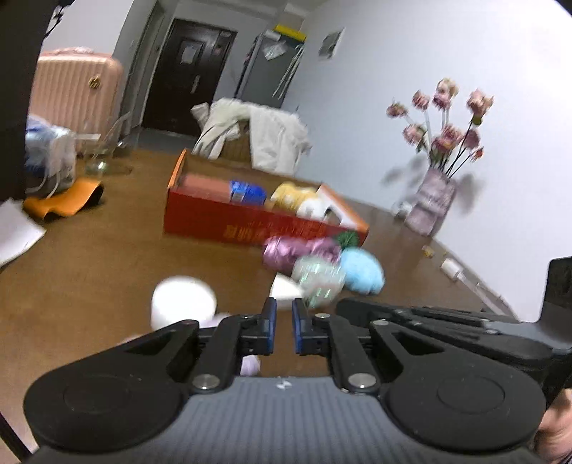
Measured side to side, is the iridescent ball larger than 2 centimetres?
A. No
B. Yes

B.

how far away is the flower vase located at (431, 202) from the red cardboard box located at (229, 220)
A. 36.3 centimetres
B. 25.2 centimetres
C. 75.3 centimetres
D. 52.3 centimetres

C.

